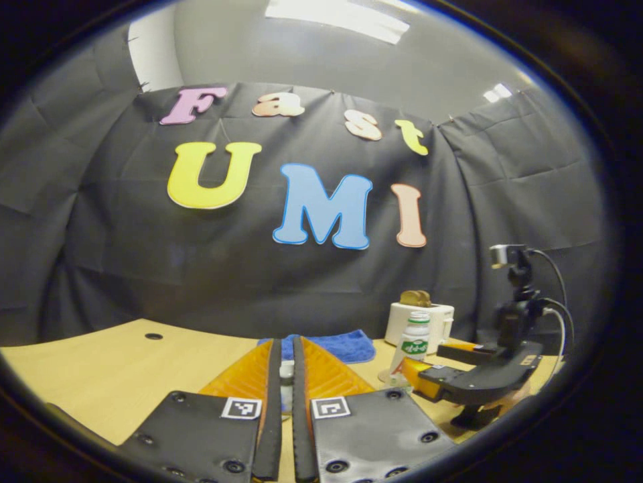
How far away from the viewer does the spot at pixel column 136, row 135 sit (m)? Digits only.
0.614
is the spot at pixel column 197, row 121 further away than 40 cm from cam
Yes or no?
yes
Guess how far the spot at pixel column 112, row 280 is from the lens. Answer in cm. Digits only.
53.8
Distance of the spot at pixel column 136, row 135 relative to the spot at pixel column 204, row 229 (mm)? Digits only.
708
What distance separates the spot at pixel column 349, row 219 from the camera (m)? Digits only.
0.785
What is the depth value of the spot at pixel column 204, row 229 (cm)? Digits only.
65.5
